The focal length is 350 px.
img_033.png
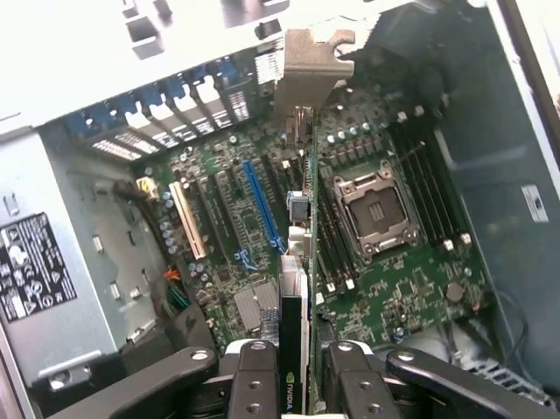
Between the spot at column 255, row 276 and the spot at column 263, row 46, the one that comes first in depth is the spot at column 263, row 46.
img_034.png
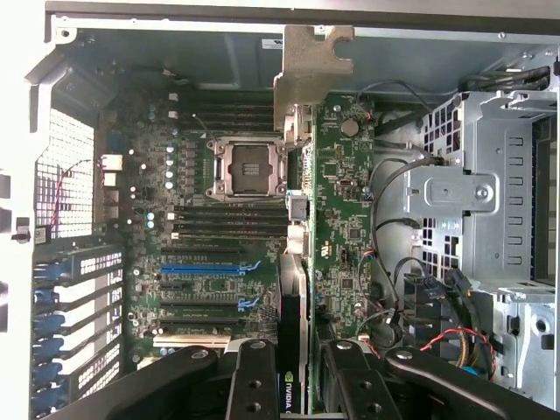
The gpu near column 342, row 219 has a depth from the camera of 40.2 cm.
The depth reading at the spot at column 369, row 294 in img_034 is 40.3 cm.
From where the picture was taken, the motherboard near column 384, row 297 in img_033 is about 38.2 cm away.
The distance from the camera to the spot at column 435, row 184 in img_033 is 38.1 cm.
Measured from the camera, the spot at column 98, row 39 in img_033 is 39.9 cm away.
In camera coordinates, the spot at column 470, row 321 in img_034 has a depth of 32.0 cm.
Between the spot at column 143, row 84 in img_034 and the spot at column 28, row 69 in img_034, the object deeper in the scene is the spot at column 143, row 84 in img_034.
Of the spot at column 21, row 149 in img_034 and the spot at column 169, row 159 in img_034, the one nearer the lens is the spot at column 21, row 149 in img_034.
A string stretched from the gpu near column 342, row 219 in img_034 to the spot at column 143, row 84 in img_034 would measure 27.1 cm.
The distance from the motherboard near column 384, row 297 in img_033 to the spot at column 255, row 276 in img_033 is 14.5 cm.
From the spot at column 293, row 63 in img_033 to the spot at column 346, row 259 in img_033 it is 29.2 cm.
